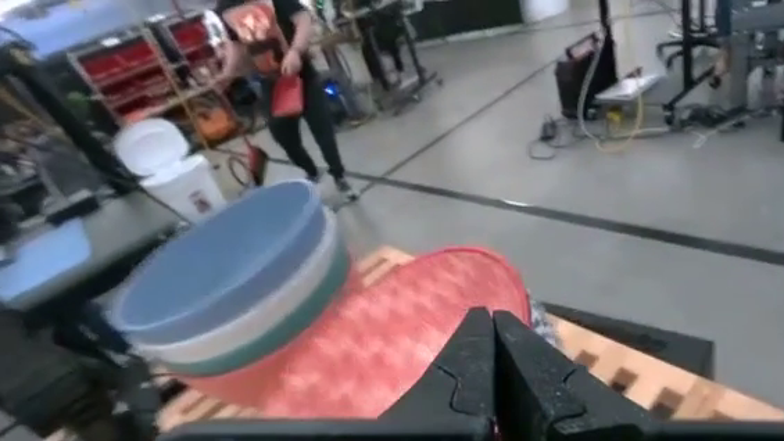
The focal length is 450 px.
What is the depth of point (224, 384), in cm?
27.9
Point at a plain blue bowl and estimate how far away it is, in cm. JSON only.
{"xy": [214, 271], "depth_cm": 34.8}
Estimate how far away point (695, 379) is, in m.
0.25
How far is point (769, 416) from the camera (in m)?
0.22
